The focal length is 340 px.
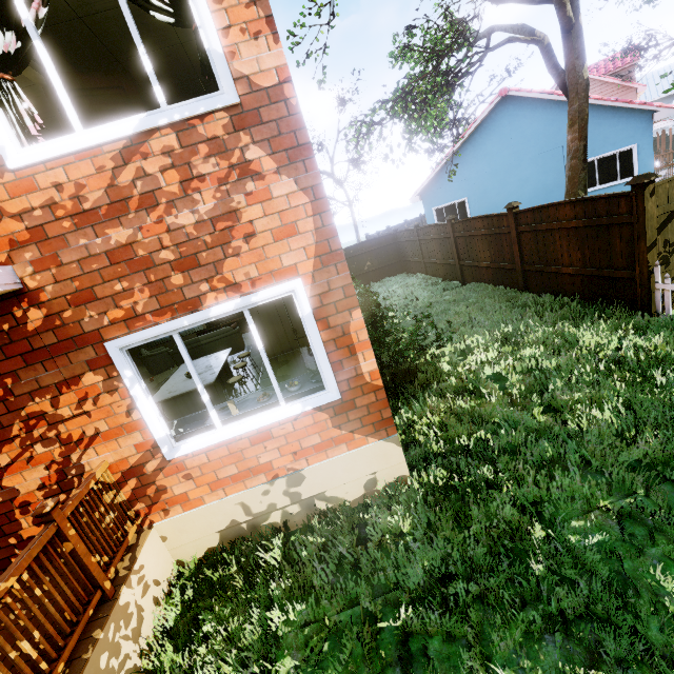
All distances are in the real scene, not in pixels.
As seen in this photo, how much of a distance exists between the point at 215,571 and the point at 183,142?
439cm

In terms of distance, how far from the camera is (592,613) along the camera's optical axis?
8.28ft

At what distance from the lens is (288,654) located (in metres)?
2.88

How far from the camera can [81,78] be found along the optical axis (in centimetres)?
409

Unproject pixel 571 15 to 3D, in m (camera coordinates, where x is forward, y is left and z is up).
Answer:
(7.67, -5.33, 7.32)

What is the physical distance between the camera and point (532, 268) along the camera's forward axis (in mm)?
8703

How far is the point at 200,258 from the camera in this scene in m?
3.23

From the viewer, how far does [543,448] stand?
3.99m

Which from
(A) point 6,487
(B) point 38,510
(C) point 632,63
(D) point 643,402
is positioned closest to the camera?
(B) point 38,510

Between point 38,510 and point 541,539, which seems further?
point 541,539

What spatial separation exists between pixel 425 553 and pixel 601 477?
203 centimetres

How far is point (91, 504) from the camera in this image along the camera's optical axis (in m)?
3.22

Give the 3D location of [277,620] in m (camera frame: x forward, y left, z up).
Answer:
(3.15, 0.56, -2.66)

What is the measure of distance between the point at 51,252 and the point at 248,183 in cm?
187

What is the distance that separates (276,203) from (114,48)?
4.28 metres

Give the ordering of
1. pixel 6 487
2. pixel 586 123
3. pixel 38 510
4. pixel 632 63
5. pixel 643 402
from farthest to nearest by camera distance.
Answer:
pixel 632 63
pixel 586 123
pixel 643 402
pixel 6 487
pixel 38 510

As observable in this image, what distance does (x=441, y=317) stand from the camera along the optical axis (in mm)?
9398

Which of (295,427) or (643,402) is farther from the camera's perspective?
(643,402)

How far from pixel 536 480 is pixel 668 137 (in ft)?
151

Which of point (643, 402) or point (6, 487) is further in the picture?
point (643, 402)

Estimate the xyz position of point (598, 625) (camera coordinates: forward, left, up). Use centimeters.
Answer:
(240, -186, -205)

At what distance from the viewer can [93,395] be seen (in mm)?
3396

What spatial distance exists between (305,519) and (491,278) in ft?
30.9
